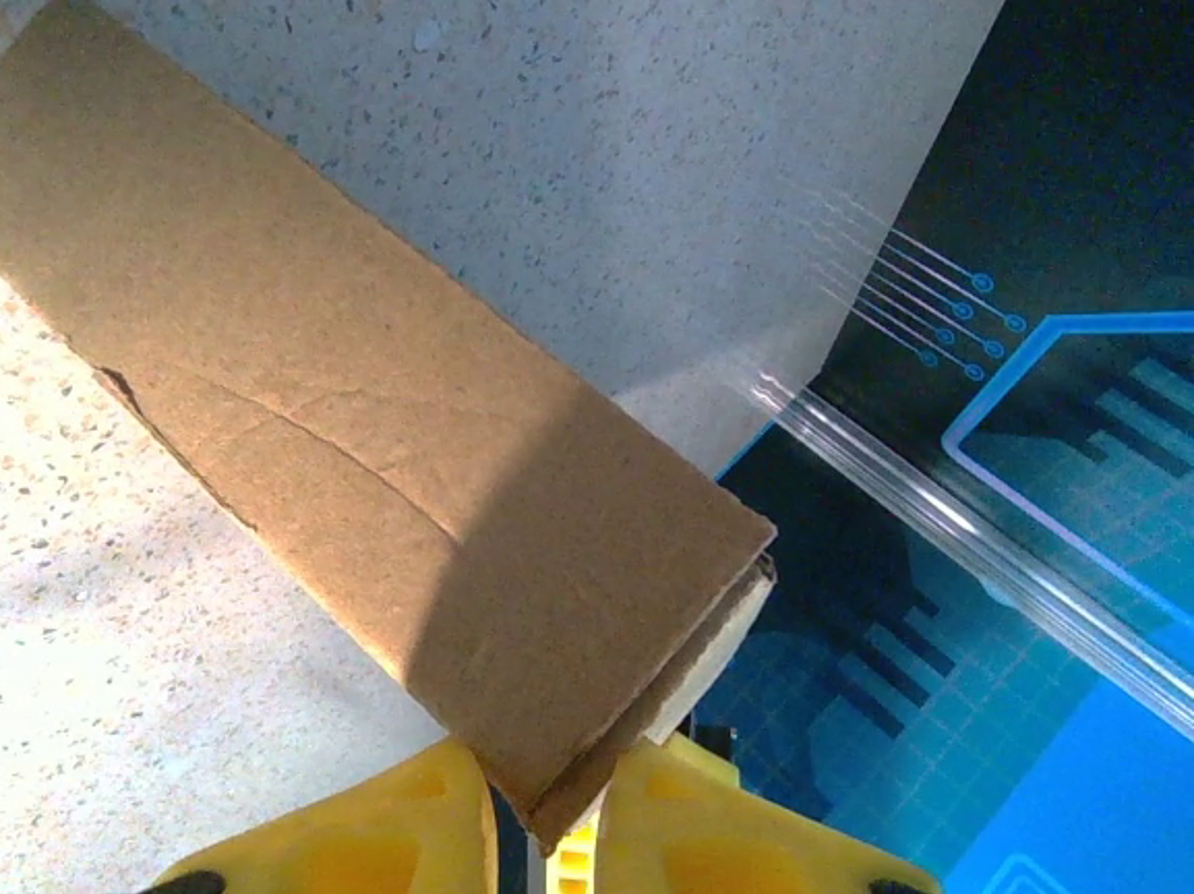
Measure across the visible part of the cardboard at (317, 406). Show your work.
True span ≈ 4.0 cm
Edge pixels: (220, 501), (449, 279)
Span in pixels = √((449 − 220)² + (501 − 279)²) = 319 px
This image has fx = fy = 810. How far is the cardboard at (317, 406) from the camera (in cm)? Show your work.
Depth = focal length × true span ÷ span in pixels = 810 × 4.0 ÷ 319 = 10.2 cm
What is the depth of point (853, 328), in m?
0.786
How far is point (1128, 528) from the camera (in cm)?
70.4
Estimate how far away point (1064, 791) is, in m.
0.762
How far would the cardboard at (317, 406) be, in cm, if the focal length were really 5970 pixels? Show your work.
Depth = focal length × true span ÷ span in pixels = 5970 × 4.0 ÷ 319 = 74.9 cm
